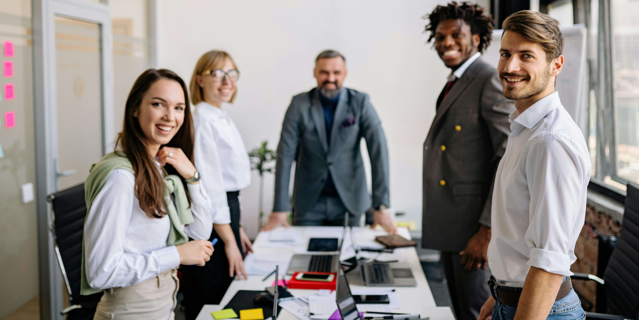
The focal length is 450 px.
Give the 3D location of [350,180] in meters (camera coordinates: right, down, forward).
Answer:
(0.20, 0.13, 2.88)

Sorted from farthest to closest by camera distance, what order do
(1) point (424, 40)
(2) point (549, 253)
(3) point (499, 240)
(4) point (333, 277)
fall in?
(1) point (424, 40) → (4) point (333, 277) → (3) point (499, 240) → (2) point (549, 253)

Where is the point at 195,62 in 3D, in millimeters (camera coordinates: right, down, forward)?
(-1268, -998, 4609)

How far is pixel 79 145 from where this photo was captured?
3299mm

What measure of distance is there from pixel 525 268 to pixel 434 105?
3.27 meters

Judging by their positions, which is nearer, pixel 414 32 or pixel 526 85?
pixel 526 85

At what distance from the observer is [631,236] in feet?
5.77

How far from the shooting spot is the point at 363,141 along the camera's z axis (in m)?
4.60

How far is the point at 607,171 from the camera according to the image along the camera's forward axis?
2979 millimetres

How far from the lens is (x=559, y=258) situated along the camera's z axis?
45.7 inches

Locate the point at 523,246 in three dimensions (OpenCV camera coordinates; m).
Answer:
(0.59, 0.25, 1.30)

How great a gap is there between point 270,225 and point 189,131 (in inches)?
41.2

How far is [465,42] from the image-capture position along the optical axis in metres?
2.19

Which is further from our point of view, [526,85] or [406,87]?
[406,87]

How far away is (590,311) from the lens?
9.12 feet

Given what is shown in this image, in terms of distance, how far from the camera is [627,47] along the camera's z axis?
8.82 ft

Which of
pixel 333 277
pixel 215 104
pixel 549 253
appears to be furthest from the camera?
pixel 215 104

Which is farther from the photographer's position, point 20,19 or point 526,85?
point 20,19

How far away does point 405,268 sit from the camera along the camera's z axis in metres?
2.10

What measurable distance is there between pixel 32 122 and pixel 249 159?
55.5 inches

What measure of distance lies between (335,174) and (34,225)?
1910mm

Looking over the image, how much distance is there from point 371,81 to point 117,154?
329 centimetres

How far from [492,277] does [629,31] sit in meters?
2.07
